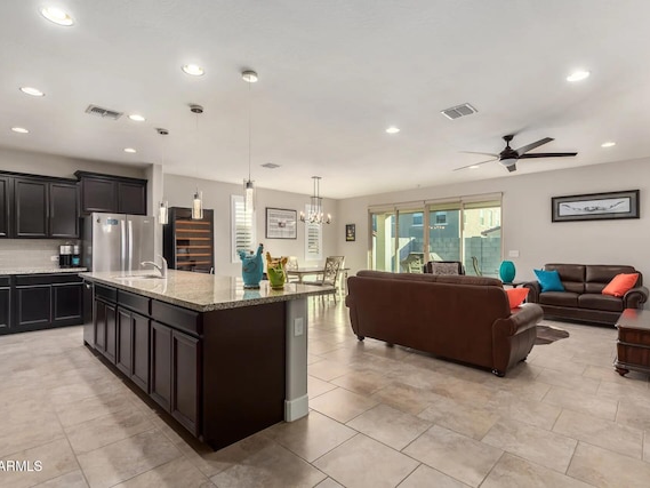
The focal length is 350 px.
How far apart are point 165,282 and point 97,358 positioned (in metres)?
1.56

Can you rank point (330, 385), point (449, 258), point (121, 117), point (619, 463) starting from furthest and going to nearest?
point (449, 258), point (121, 117), point (330, 385), point (619, 463)

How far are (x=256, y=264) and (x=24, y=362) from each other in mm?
2975

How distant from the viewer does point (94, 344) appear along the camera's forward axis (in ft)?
13.1

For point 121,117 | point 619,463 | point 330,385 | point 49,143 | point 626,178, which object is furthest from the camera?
point 626,178

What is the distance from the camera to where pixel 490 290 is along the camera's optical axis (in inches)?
133

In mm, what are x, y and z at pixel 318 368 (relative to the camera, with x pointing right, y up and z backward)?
(-71, -1282, -3654)

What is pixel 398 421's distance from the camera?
8.34 feet

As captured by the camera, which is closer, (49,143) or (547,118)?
(547,118)

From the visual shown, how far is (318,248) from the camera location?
10009 mm

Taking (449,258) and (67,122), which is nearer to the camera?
(67,122)

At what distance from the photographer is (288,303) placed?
258 cm

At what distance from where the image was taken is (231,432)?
2.26 m

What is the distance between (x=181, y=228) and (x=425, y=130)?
15.2 ft

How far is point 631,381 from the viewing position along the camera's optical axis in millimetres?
3279

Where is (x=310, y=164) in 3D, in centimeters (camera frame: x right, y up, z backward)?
(-26, 138, -615)

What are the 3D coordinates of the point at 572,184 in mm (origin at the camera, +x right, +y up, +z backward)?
(4565, 1093, -6518)

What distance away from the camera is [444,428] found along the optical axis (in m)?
2.45

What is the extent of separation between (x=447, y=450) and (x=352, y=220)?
832 cm

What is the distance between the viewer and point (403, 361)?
3.84 meters

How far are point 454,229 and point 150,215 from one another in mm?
6350

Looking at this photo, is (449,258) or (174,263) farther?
(449,258)

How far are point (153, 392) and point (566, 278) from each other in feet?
22.2
